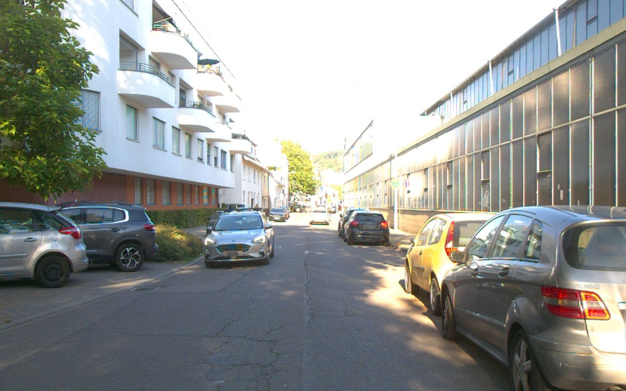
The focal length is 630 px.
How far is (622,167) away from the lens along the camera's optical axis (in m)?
11.9

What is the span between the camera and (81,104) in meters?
20.8

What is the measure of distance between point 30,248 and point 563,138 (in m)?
11.6

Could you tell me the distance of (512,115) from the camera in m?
18.0

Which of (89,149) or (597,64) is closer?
(597,64)

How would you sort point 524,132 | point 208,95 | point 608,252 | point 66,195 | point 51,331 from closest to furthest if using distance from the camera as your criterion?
point 608,252
point 51,331
point 524,132
point 66,195
point 208,95

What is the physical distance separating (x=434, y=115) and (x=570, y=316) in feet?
163

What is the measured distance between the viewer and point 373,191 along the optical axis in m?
54.4

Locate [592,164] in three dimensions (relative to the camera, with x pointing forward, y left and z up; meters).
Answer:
(13.00, -5.67, 0.59)

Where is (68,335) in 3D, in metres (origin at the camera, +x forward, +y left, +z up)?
(8.17, 3.19, -1.74)

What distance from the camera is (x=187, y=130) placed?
41.0 meters

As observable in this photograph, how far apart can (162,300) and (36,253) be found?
3168 millimetres

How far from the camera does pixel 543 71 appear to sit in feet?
50.5

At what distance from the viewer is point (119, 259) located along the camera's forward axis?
51.6ft

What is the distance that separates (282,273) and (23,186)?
1114cm

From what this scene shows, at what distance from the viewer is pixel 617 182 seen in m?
11.9

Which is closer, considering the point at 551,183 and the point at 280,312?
the point at 280,312

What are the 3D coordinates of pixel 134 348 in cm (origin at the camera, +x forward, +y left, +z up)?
(728, 208, -169)

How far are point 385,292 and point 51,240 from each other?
6739 mm

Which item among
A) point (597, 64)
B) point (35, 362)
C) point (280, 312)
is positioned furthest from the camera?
point (597, 64)

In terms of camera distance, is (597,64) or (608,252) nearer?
(608,252)

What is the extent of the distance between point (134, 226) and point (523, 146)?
33.9ft

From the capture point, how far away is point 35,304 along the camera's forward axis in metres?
11.0
